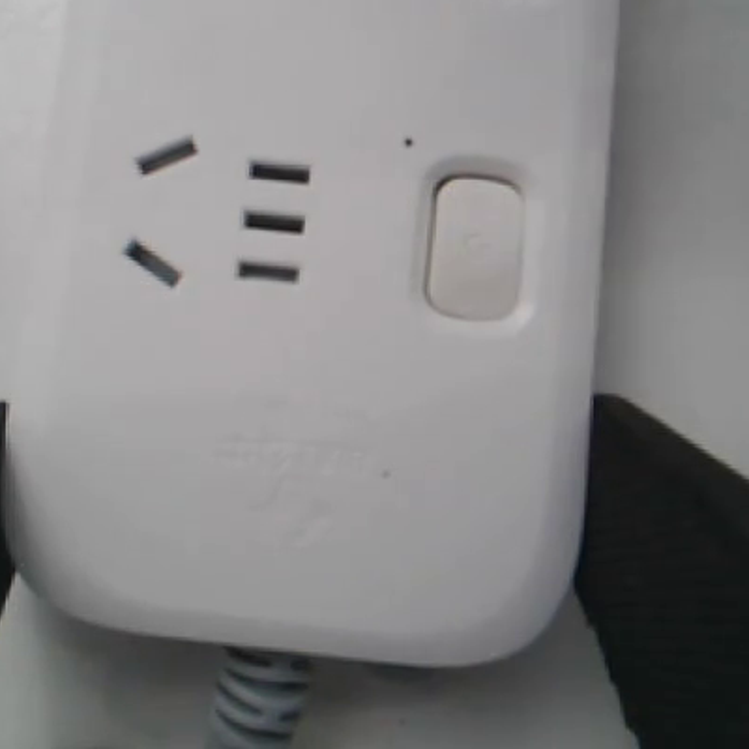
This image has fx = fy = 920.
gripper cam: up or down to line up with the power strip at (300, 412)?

up

